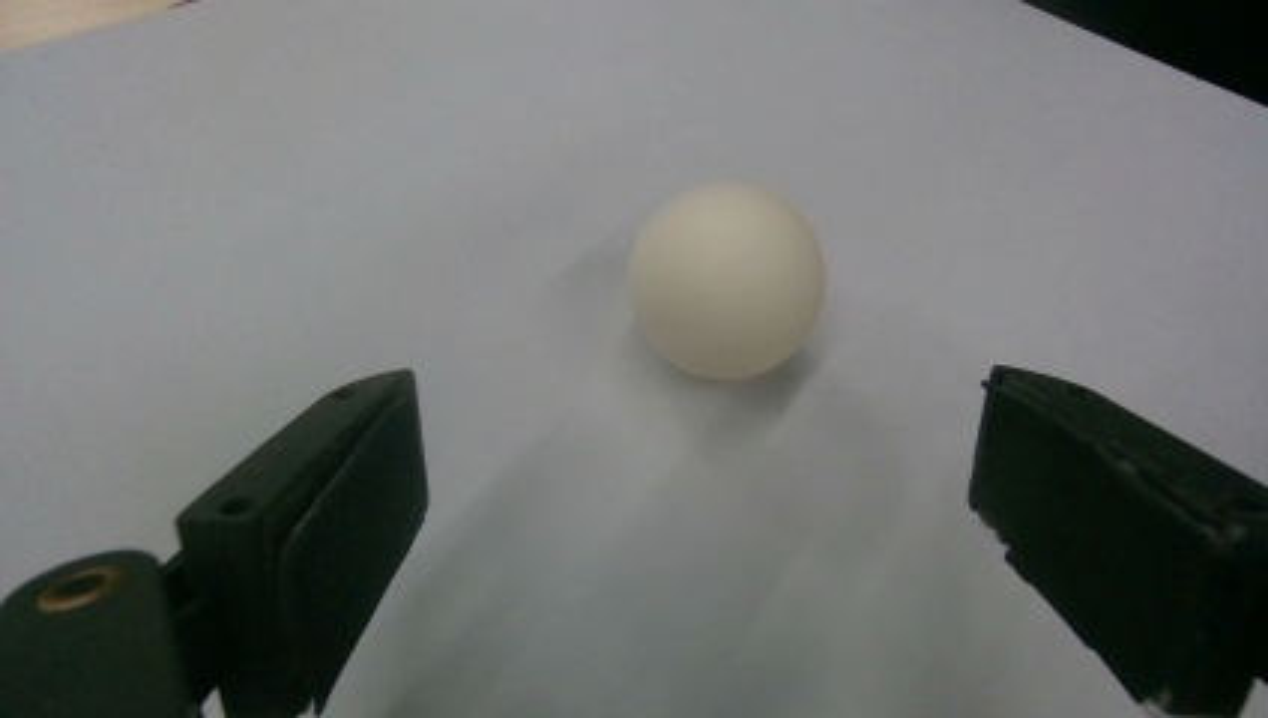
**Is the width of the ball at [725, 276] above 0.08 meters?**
nope

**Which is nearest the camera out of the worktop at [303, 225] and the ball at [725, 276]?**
Pretty sure it's the ball.

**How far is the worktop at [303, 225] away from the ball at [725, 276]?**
About 4.1 inches, straight-line.

